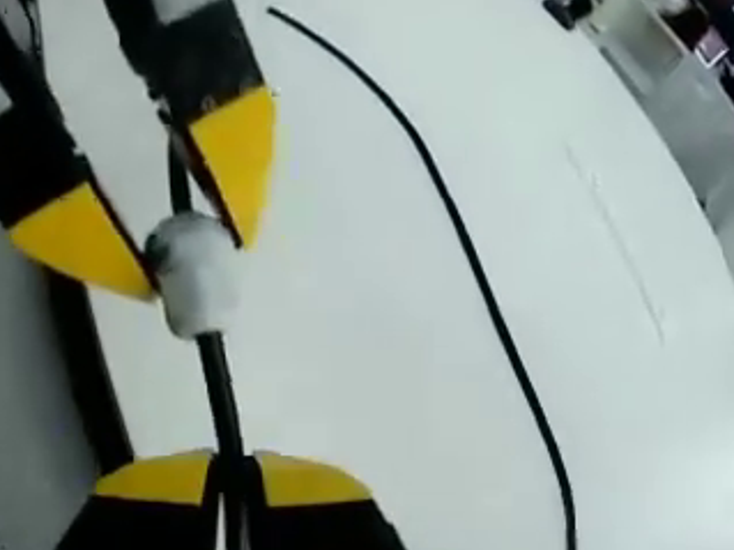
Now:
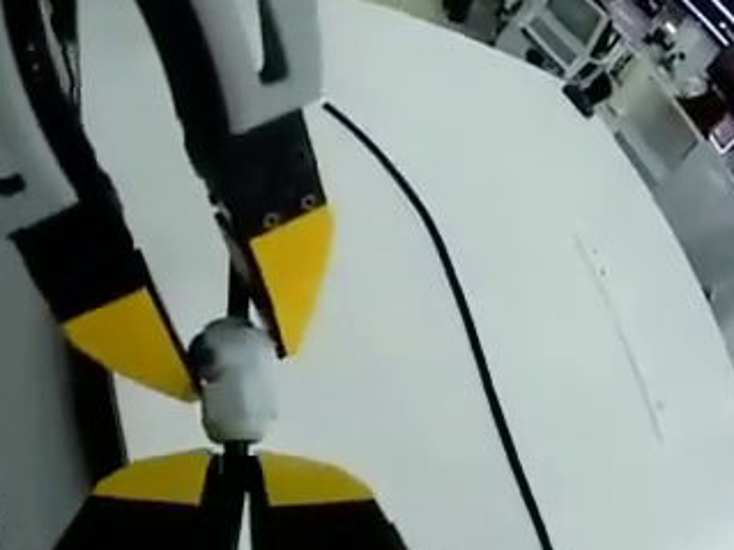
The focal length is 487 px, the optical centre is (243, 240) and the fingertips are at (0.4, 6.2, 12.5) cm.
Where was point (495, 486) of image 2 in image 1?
[499, 389]
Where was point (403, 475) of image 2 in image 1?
[402, 384]
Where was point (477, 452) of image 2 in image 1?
[478, 357]
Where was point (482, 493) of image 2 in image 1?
[485, 395]
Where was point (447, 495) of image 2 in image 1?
[449, 403]
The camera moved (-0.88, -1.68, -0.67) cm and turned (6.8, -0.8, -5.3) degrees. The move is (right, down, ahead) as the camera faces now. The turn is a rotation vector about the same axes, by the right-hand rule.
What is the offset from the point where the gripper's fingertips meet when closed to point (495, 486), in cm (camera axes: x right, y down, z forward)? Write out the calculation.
Match in image 1: (499, 389)
Lens distortion: too large to triangulate
Depth by eye ≈ 28.5 cm
Right of the camera ≈ 18.3 cm
Down from the camera ≈ 17.8 cm
From the fingertips = (right, down, depth) − fingertips = (18.3, 17.8, 28.5) − (0.4, 6.2, 12.5) = (17.9, 11.6, 16.0) cm
Is that point where the fingertips would close? no
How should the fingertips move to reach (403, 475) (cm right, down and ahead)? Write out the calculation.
Match in image 1: (402, 384)
Lens distortion: too large to triangulate
Depth by eye ≈ 27.0 cm
Right of the camera ≈ 10.1 cm
Down from the camera ≈ 14.8 cm
From the fingertips = (right, down, depth) − fingertips = (10.1, 14.8, 27.0) − (0.4, 6.2, 12.5) = (9.7, 8.6, 14.5) cm
Is that point where the fingertips would close? no
